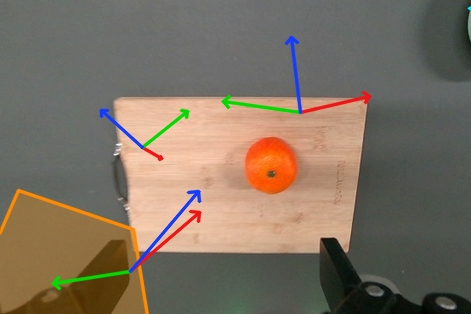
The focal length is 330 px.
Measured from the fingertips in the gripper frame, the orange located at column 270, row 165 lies 40 mm right, 6 mm up and 234 mm forward.
